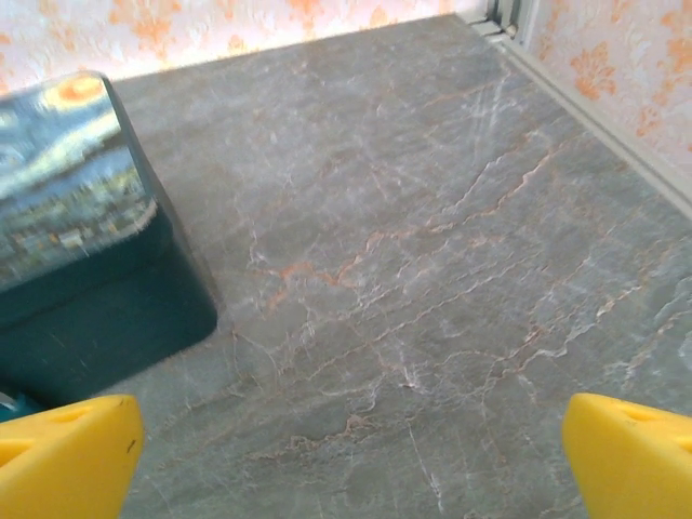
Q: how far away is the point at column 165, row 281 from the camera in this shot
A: Approximately 160mm.
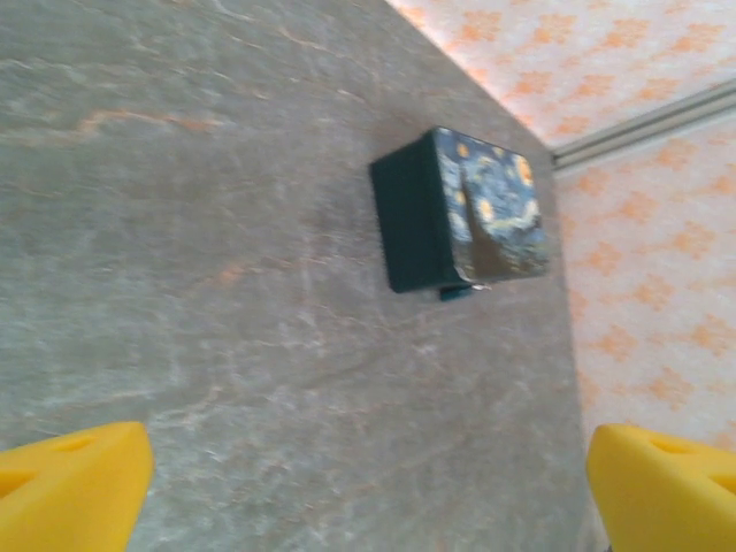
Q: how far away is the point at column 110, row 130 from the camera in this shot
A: Approximately 254mm.
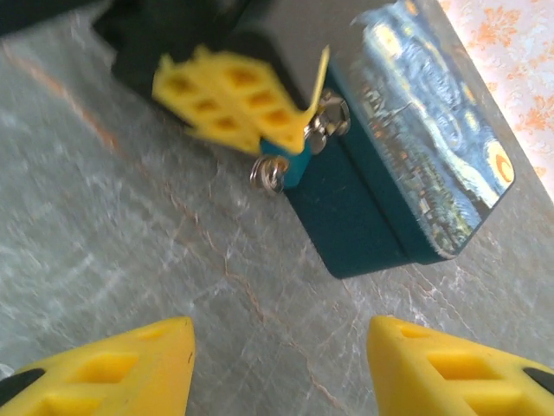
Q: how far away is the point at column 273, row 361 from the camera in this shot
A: Approximately 169mm.
